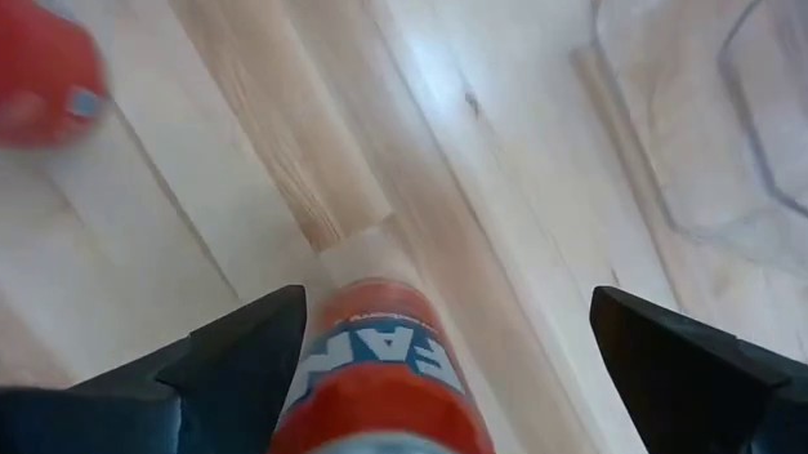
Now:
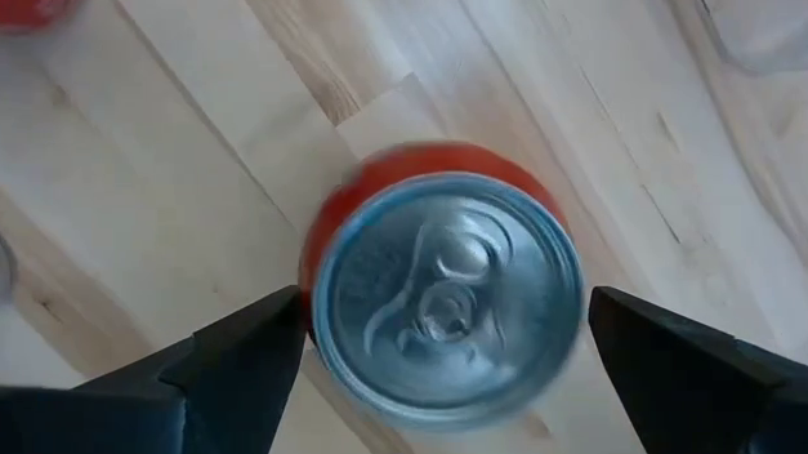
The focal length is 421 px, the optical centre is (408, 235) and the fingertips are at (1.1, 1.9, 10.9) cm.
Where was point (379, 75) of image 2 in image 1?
[362, 211]
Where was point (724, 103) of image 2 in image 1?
[669, 261]
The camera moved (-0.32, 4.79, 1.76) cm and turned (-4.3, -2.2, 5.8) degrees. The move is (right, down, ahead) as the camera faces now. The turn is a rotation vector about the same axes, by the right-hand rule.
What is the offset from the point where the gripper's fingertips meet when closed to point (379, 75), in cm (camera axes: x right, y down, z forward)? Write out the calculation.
Same point in image 1: (362, 211)
Lens distortion: small
Without the rotation = (362, 211) rotated by (4.3, 2.2, -5.8) degrees = (374, 183)
Disparity in y = 183 - 75 = 108 px
Pixels from centre = 183 - 235 = -52 px
Depth = (focal length * move down - pixels from centre * move ahead) / disparity = (421 * 4.79 - (-52) * 1.76) / 108 = (2016.59 - (-91.52)) / 108 = 2108.11 / 108 = 19.5 cm
Right of the camera = (x - centre x) * depth / focal length = (379 - 408) * 19.5 / 421 = -1.3 cm
Down from the camera = (y - centre y) * depth / focal length = (75 - 235) * 19.5 / 421 = -7.4 cm
From the fingertips = (right, down, depth) - fingertips = (-1.3, -7.4, 19.5) - (1.1, 1.9, 10.9) = (-2.4, -9.3, 8.6) cm
If I closed now, would that point be between the fingertips? no
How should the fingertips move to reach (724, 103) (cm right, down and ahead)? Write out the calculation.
Same point in image 1: (669, 261)
Lens distortion: small
Without the rotation = (669, 261) rotated by (4.3, 2.2, -5.8) degrees = (692, 202)
Disparity in y = 202 - 103 = 99 px
Pixels from centre = 202 - 235 = -33 px
Depth = (focal length * move down - pixels from centre * move ahead) / disparity = (421 * 4.79 - (-33) * 1.76) / 99 = (2016.59 - (-58.08)) / 99 = 2074.67 / 99 = 21.0 cm
Right of the camera ~ 16.0 cm
Down from the camera ~ -6.7 cm
From the fingertips = (right, down, depth) - fingertips = (16.0, -6.7, 21.0) - (1.1, 1.9, 10.9) = (14.9, -8.6, 10.1) cm
If I closed now, would that point be between the fingertips? no
